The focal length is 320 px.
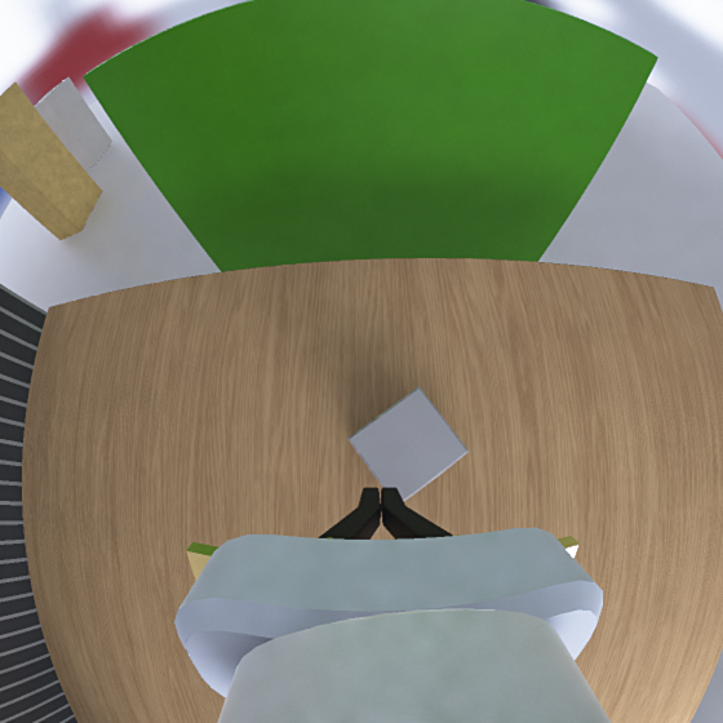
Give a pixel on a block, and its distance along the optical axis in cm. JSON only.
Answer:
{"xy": [408, 444], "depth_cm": 17.8}

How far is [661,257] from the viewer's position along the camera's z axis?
110.2 centimetres

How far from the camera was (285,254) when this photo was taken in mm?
816

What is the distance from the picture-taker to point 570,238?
3.744 ft

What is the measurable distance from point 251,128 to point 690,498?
0.790m

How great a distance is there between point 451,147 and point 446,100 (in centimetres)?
10.6

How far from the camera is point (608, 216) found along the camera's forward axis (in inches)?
46.49

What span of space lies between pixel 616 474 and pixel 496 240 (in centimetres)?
69.9

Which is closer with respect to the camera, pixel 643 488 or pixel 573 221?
pixel 643 488

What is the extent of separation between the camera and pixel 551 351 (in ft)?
0.764

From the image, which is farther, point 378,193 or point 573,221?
point 573,221

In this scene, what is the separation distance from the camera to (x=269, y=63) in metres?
0.318

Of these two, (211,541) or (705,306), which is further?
(705,306)

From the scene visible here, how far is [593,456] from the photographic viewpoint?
205 millimetres

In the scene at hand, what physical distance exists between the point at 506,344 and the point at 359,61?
1.478 ft

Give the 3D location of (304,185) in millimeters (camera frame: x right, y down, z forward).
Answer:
(-117, -359, 582)

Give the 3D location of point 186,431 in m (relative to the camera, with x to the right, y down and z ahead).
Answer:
(-0.142, 0.057, 0.231)

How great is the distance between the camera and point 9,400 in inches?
9.74
